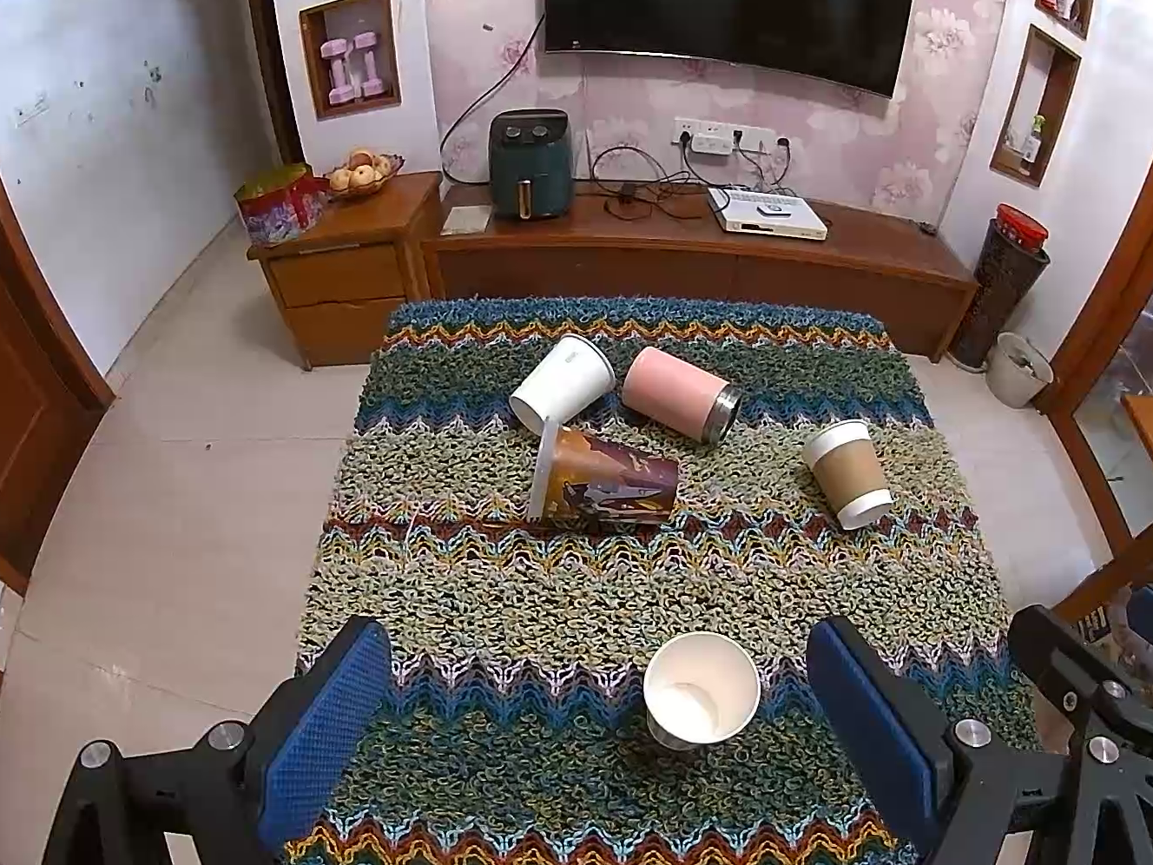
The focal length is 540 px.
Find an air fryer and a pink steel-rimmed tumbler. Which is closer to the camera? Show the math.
Air fryer: pixel (529, 164), depth ≈ 120.6 cm
Pink steel-rimmed tumbler: pixel (679, 394), depth ≈ 48.1 cm
Compare the depths: 48.1 < 120.6
Closer: pink steel-rimmed tumbler
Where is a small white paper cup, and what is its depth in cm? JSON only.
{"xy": [702, 701], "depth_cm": 36.6}
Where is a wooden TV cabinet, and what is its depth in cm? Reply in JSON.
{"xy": [679, 258], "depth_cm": 135.2}
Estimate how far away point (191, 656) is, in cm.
96.2
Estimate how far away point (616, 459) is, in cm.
41.7
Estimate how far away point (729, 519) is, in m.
0.455
